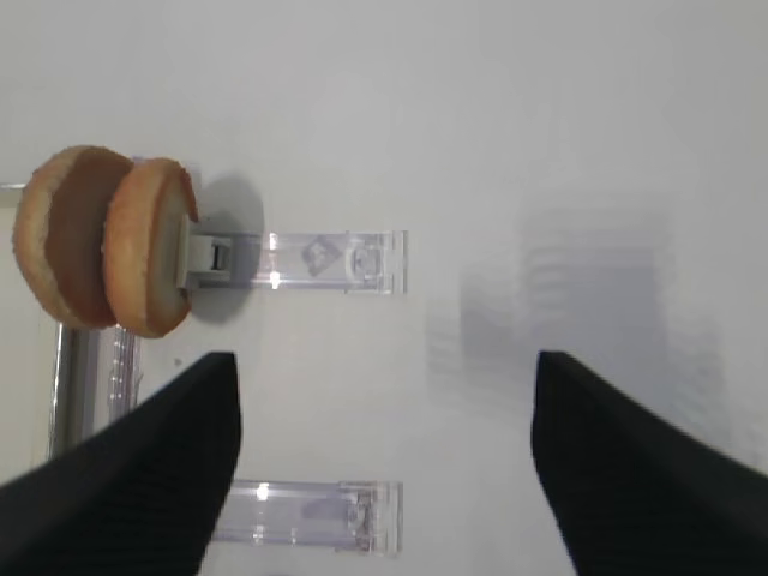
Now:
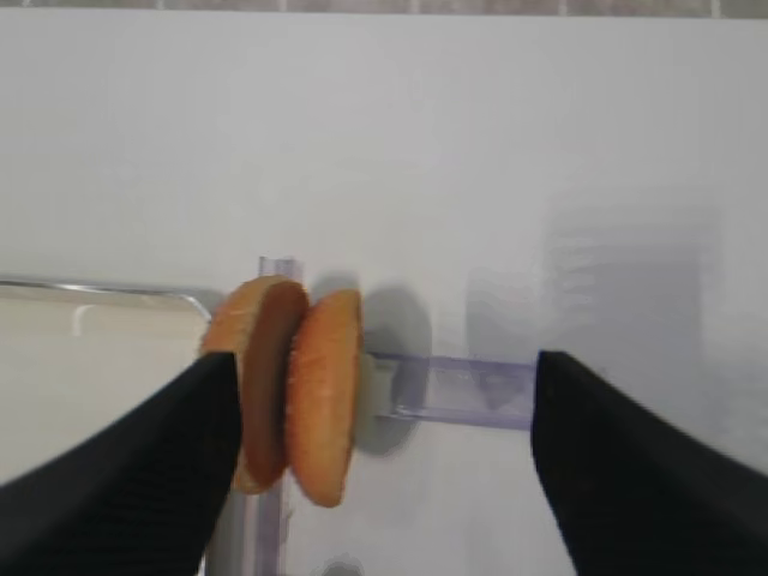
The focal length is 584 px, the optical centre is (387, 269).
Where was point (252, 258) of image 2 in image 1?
hidden
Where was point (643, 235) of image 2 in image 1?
[437, 123]
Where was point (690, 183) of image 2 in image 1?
[474, 77]
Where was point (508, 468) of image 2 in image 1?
[328, 324]
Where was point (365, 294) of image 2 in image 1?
[206, 182]
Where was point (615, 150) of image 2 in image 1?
[413, 52]
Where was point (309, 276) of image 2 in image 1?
hidden
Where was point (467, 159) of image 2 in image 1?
[291, 62]
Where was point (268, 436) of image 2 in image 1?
[88, 273]
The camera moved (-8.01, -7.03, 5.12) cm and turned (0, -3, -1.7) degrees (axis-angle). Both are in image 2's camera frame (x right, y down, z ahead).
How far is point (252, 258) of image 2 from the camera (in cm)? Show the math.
Match in image 1: hidden, so can't triangulate
Depth ≈ 33.2 cm
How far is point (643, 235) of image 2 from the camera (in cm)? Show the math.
Match in image 1: (437, 123)
Lens distortion: small
With the camera's turn undone = (437, 123) rotated by (0, 3, 1.7) degrees = (472, 124)
Disparity in x = 472 − 643 = -171 px
Pixels from centre = 472 − 387 = 85 px
Depth = (focal length × move right − pixels from centre × move ahead) ÷ disparity = (584 × (-8.01) − 85 × 5.12) ÷ (-171) = (-4677.84 − 435.2) ÷ (-171) = -5113.04 ÷ (-171) = 29.9 cm
